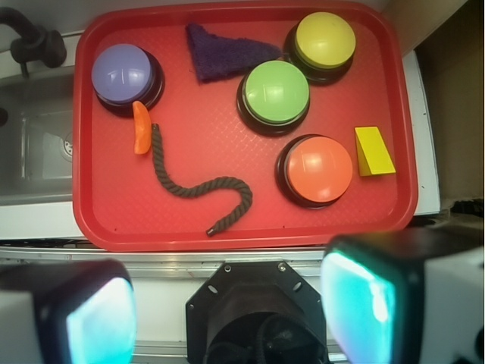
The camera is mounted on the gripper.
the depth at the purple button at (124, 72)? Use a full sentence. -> Along the camera's viewing axis, the purple button at (124, 72) is 0.273 metres out.
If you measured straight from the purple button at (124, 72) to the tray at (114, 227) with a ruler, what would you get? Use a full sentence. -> The straight-line distance between the purple button at (124, 72) and the tray at (114, 227) is 0.179 metres.
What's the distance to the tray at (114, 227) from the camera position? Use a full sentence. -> The distance between the lens and the tray at (114, 227) is 0.292 metres.
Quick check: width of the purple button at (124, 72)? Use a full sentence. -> The physical width of the purple button at (124, 72) comes out to 0.071 metres.
